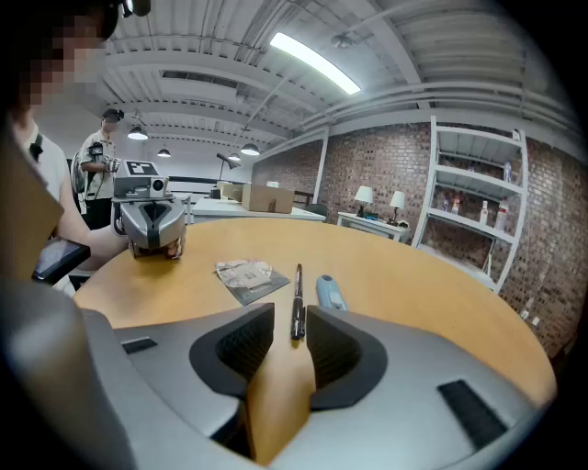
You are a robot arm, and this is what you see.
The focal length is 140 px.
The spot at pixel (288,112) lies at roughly 2579 mm from the camera.
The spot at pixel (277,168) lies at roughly 4334 mm from the camera.
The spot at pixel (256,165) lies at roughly 5743 mm from the camera.
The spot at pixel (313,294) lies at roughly 173 mm from the camera.
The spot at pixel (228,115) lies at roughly 2692 mm from the camera.
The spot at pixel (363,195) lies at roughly 1395 mm from the camera.
